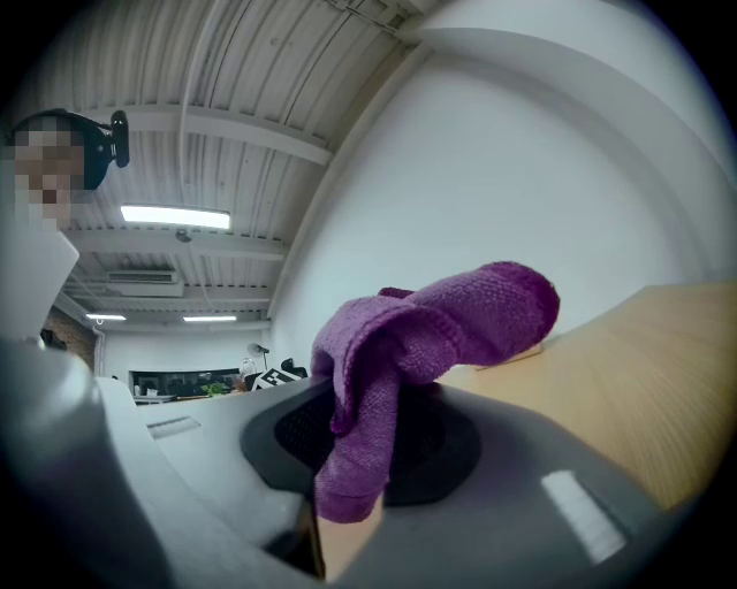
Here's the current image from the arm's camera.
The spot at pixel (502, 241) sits 56.0 cm from the camera.
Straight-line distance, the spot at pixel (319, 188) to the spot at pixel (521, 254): 172.7 cm.
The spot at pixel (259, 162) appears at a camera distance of 142.8 cm.
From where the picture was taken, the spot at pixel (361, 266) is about 128.6 cm away.
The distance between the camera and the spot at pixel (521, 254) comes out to 50.7 cm.
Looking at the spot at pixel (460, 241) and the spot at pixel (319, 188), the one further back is the spot at pixel (319, 188).
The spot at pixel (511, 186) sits 50.5 cm from the camera.
